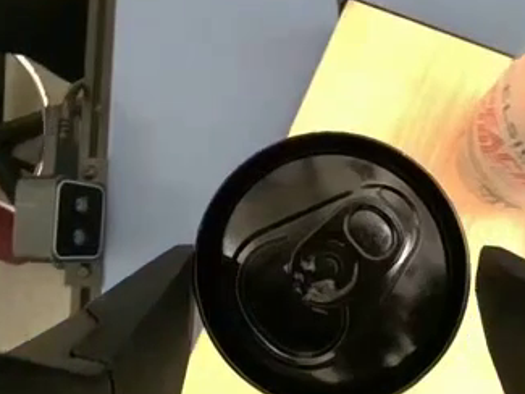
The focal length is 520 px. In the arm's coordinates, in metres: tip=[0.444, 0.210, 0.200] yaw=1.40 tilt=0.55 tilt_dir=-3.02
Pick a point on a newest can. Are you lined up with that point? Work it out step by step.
Newest can: at (328, 268)
Spot straight below the gripper: (346, 269)
Offset right in the picture ≈ -0.004 m
Offset up in the picture ≈ 0.000 m
Picture right, in the arm's axes = (cos(yaw), sin(yaw)) = (cos(1.40), sin(1.40)) = (0.170, 0.985)
Picture up, in the arm's axes = (-sin(yaw), cos(yaw)) = (-0.985, 0.170)
Move = offset right × picture right + offset up × picture up = -0.004 × (0.170, 0.985) + 0.000 × (-0.985, 0.170) = (-0.001, -0.004) m
Goal = tip + move = (0.444, 0.210) + (-0.001, -0.004) = (0.443, 0.206) m
Distance to move = √((-0.001)² + (-0.004)²) = 0.004 m
Lined up (within 0.02 m)? 0.004 < 0.02, so yes
